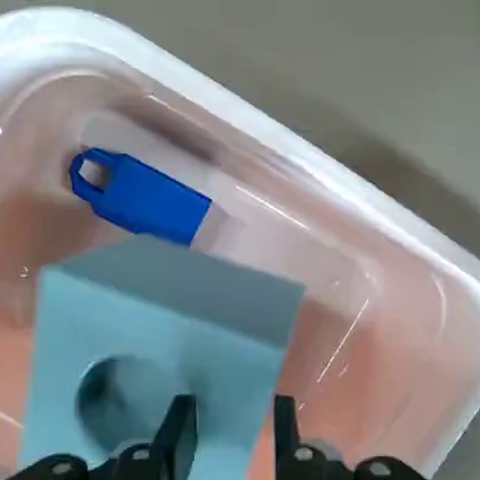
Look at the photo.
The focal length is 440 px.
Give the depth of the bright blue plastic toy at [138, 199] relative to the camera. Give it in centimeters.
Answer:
around 31cm
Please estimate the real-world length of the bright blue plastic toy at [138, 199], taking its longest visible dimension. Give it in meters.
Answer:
around 0.10m
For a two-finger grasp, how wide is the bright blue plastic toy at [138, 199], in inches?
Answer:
around 2in
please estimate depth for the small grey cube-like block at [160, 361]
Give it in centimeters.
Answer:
around 15cm
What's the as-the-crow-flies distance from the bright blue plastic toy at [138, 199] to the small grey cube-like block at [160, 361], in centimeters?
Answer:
around 19cm
